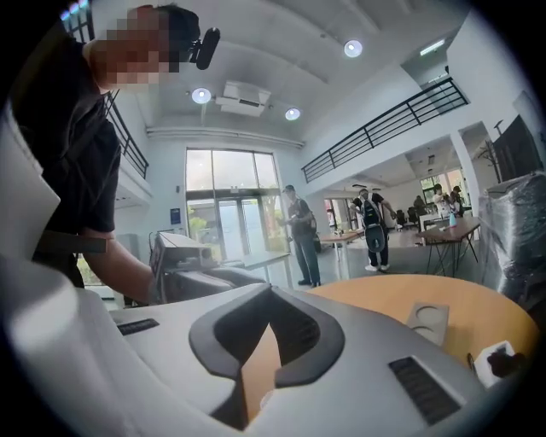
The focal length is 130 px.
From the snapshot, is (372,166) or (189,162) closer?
(372,166)

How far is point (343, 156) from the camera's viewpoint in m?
4.545

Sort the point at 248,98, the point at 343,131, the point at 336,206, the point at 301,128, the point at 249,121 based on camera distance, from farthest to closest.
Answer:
the point at 336,206
the point at 301,128
the point at 249,121
the point at 343,131
the point at 248,98

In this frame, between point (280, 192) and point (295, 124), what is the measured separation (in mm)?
3804

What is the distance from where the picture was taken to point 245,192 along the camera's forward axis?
5454mm

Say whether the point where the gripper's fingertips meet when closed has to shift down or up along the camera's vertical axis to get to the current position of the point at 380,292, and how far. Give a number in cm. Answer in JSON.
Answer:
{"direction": "down", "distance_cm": 36.4}

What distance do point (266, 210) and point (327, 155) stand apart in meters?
3.714

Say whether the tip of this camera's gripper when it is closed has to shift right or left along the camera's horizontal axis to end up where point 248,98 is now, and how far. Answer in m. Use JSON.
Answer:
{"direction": "left", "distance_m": 0.834}

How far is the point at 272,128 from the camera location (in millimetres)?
5690

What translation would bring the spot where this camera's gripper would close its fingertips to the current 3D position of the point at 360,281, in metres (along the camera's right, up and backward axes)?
(0.599, -0.385, -0.615)

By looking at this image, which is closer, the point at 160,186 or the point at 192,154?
the point at 160,186

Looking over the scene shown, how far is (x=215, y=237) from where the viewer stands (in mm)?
4679

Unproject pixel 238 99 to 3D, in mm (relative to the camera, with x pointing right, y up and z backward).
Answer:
(-1148, 3859, -3253)

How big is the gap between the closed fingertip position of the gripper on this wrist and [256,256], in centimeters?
234.1

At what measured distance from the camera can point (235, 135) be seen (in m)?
4.837

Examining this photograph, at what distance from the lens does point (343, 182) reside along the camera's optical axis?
5.194 metres

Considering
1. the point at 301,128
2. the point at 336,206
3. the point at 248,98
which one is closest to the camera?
the point at 248,98

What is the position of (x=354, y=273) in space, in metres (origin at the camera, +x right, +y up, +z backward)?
(1.980, -1.386, -2.683)

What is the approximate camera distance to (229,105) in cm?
365.5

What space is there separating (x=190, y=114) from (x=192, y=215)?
14.031 ft

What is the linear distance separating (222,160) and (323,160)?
4.551m

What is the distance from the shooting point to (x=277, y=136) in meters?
5.631

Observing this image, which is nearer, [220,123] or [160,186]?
[160,186]

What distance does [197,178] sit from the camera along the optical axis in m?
4.534

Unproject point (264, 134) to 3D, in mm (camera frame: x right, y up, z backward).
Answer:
(-440, 3856, -5380)

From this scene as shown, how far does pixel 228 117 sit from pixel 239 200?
3.786 m

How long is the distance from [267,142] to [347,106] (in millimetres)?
3931
